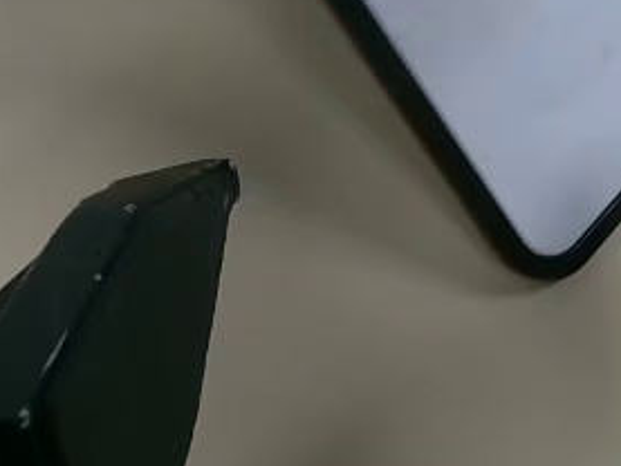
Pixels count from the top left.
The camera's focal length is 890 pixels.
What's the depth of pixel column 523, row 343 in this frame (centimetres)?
16 centimetres.
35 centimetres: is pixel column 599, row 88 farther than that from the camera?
No.
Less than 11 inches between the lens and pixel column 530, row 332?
Yes.
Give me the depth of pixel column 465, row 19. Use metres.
0.15 metres.
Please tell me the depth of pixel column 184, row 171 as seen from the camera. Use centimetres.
10 centimetres.
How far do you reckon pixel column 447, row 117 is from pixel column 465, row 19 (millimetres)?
18 millimetres.
